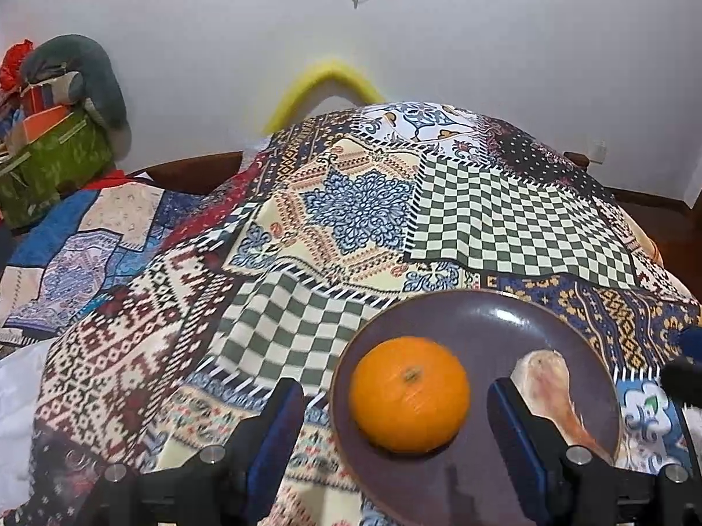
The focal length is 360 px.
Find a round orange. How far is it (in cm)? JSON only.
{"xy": [410, 394], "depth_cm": 17.5}
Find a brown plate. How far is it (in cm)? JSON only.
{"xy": [513, 320], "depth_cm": 26.7}
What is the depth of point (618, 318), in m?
0.275
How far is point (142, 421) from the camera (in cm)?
18.2
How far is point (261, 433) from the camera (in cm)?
8.4
